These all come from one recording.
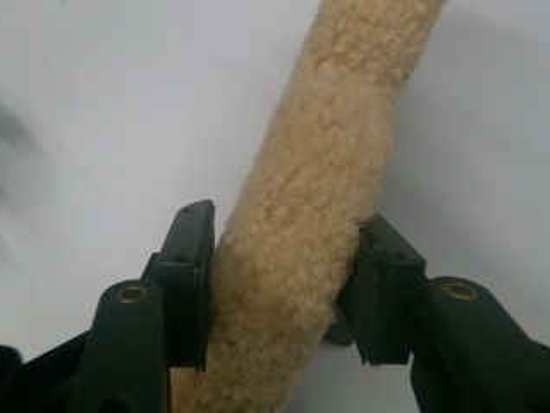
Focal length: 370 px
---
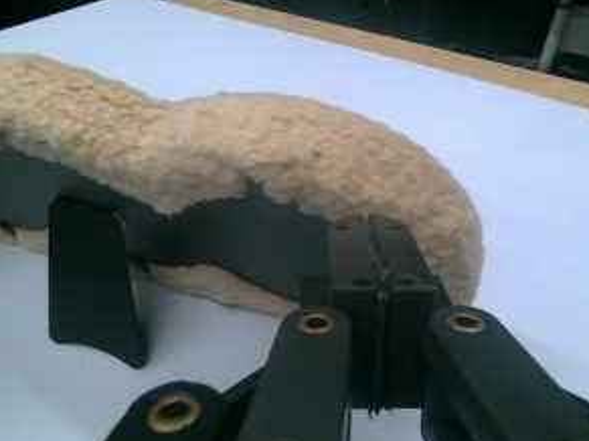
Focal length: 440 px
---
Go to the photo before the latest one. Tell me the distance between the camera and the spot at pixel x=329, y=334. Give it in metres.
0.190

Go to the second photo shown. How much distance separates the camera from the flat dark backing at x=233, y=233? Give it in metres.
0.173

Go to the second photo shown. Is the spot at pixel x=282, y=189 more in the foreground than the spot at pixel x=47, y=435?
yes

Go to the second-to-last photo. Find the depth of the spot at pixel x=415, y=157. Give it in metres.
0.211

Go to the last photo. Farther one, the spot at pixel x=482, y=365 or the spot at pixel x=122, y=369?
spot at pixel x=122, y=369

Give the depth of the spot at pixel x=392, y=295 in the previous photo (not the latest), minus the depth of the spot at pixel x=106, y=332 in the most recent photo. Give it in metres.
-0.130

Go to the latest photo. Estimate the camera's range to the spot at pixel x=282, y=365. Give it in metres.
0.061

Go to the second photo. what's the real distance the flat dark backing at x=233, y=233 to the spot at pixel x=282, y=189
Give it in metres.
0.056

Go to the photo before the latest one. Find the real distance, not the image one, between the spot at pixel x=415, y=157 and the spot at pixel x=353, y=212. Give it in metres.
0.139

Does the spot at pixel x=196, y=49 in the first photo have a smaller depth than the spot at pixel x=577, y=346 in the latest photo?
no

